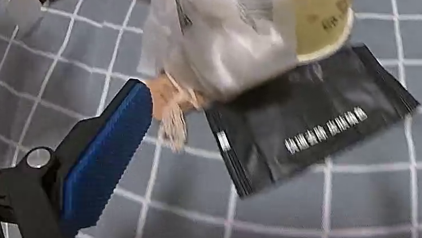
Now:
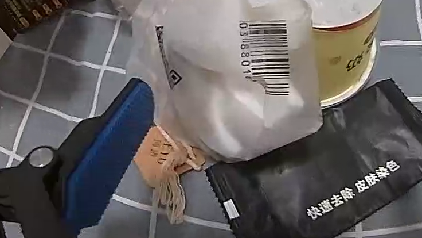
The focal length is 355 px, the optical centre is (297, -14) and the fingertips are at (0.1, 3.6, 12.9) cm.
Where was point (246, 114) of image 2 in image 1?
[240, 49]
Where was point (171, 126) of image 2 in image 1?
[180, 71]
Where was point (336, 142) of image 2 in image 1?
[314, 91]
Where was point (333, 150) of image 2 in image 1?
[311, 98]
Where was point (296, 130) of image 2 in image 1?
[277, 65]
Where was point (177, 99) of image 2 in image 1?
[187, 43]
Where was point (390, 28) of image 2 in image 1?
[366, 3]
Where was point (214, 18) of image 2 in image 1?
out of view
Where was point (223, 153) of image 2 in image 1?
[220, 87]
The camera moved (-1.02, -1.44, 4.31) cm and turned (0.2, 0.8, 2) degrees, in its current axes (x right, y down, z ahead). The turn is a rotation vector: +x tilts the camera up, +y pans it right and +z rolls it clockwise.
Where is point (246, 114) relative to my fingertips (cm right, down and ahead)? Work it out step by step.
Same point in image 1: (240, 49)
Lens distortion: small
Without the rotation = (240, 49) rotated by (-0.2, -0.8, -2) degrees = (237, 52)
Disparity in y = 52 - 114 = -62 px
Pixels from centre = 52 - (-14) = 66 px
Depth = (focal length · move down - pixels from centre · move ahead) / disparity = (355 · (-1.44) - 66 · 4.31) / (-62) = (-511.2 - 284.46) / (-62) = -795.66 / (-62) = 12.8 cm
Right of the camera ≈ -1.9 cm
Down from the camera ≈ 4.8 cm
Offset = (right, down, depth) - fingertips = (-1.9, 4.8, 12.8) - (0.1, 3.6, 12.9) = (-2.0, 1.2, -0.1) cm
Between the fingers? maybe
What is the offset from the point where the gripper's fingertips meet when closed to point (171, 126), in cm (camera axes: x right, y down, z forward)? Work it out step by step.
Same point in image 1: (180, 71)
Lens distortion: too large to triangulate
Estimated depth ≈ 16.0 cm
Right of the camera ≈ -6.3 cm
Down from the camera ≈ 7.0 cm
Offset = (right, down, depth) - fingertips = (-6.3, 7.0, 16.0) - (0.1, 3.6, 12.9) = (-6.4, 3.4, 3.1) cm
Between the fingers? no
